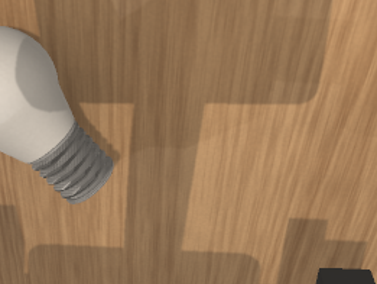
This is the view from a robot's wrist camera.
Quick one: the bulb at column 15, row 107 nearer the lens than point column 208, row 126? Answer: yes
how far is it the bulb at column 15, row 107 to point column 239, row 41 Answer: ~47 mm
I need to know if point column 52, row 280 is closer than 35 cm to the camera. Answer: yes
